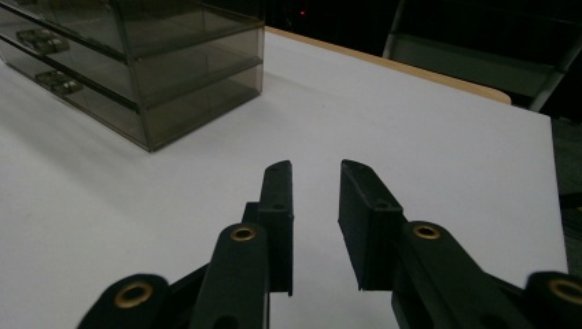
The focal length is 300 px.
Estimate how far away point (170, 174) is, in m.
0.203
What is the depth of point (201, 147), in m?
0.229
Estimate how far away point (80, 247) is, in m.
0.155
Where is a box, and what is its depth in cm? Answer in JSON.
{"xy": [137, 62], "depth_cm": 18.1}
